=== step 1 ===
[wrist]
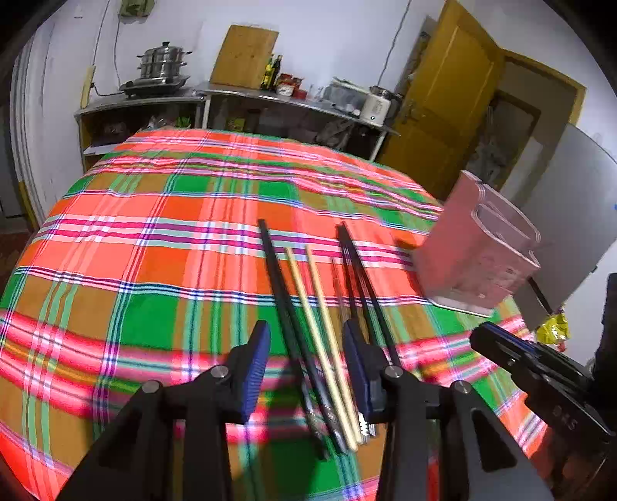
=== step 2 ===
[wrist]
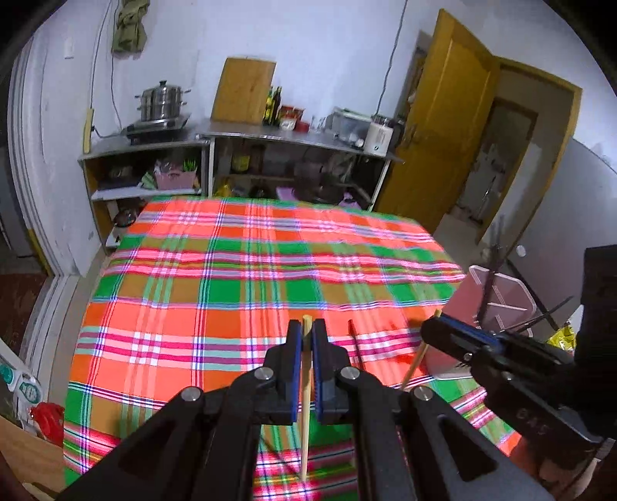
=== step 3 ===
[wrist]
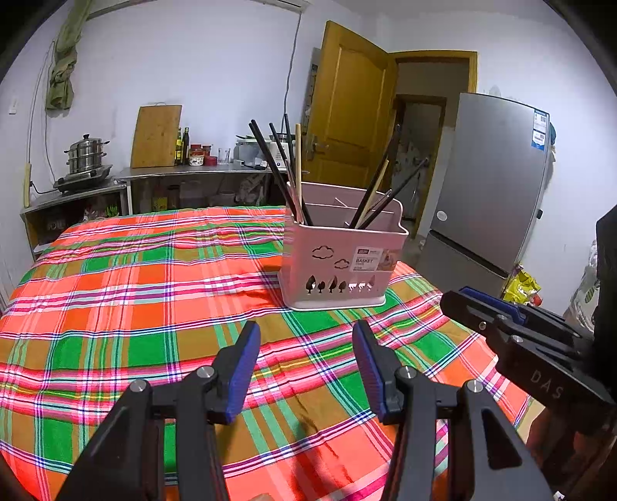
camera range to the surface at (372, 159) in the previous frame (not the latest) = 150 centimetres.
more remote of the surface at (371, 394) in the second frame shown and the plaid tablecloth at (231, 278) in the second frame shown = The plaid tablecloth at (231, 278) in the second frame shown.
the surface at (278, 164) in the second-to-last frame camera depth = 143 centimetres.
